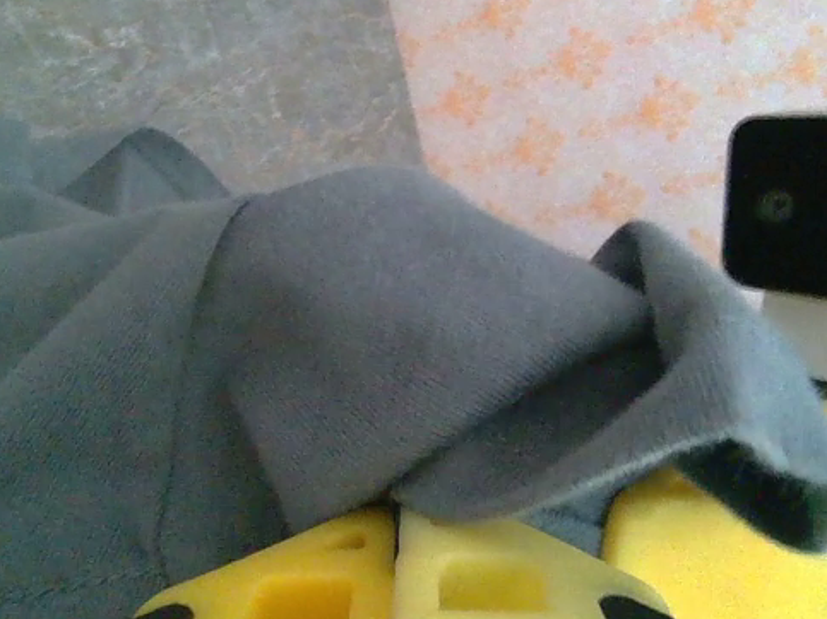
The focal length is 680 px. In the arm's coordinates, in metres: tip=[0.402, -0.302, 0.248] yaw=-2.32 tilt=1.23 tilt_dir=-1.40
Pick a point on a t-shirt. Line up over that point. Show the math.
T-shirt: pixel (362, 322)
Where the gripper would land: (275, 526)
Error right in the picture ≈ -0.016 m, ignoring height (the point only appears right of the landing spot because of the viewpoint)
Error up in the picture ≈ 0.025 m
Picture right, in the arm's axes = (cos(yaw), sin(yaw)) = (cos(-2.32), sin(-2.32)) = (-0.681, -0.732)
Picture up, in the arm's axes = (-sin(yaw), cos(yaw)) = (0.732, -0.681)
Move = error right * picture right + error up * picture up = -0.016 * (-0.681, -0.732) + 0.025 * (0.732, -0.681) = (0.029, -0.005) m
Goal = tip + move = (0.402, -0.302) + (0.029, -0.005) = (0.431, -0.307) m
Distance to move = sqrt(0.029^2 + (-0.005)^2) = 0.029 m
Already lined up (within 0.02 m)? 0.029 >= 0.02, so no
